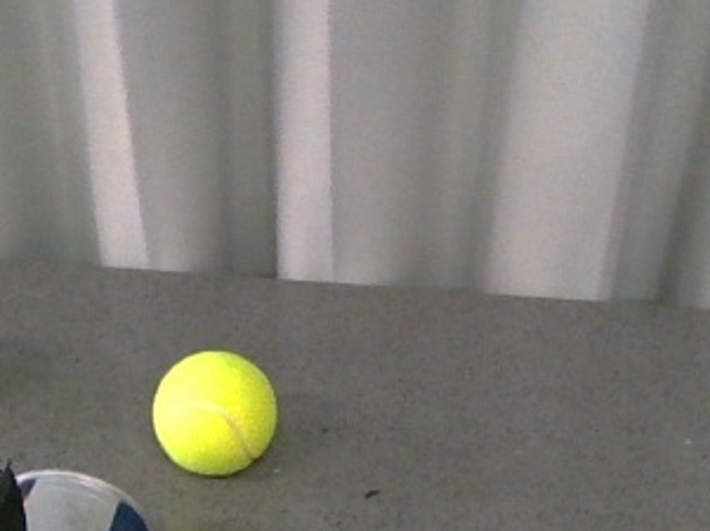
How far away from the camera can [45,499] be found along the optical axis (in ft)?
1.308

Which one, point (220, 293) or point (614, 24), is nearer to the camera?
point (614, 24)

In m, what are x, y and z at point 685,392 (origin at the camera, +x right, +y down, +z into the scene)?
(0.212, 0.082, 0.607)

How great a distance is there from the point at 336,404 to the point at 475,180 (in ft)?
0.687

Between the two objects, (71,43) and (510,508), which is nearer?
(510,508)

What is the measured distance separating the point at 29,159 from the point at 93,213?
65 millimetres

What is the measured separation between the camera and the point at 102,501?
1.332 feet

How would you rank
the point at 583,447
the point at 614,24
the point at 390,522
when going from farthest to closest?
1. the point at 614,24
2. the point at 583,447
3. the point at 390,522

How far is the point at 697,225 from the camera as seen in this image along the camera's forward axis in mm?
703

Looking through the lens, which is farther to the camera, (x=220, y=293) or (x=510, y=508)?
(x=220, y=293)

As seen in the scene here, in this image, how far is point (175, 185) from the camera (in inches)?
27.13

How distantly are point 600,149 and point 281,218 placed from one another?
232 millimetres

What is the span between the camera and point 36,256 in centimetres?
75.8

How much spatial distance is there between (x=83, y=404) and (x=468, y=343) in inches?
10.19

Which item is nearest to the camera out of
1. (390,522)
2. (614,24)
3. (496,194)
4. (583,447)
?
(390,522)

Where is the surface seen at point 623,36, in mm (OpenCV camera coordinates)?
(173, -147, 613)

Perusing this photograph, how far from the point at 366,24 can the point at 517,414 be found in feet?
0.878

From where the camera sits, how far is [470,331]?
0.662 metres

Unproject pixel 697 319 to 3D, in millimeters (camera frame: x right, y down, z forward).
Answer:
(248, 40, 688)

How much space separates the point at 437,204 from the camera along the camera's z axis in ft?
2.290

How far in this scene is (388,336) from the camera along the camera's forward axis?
25.64 inches

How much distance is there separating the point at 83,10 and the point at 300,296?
0.249 metres

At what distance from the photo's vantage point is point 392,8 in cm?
61.7
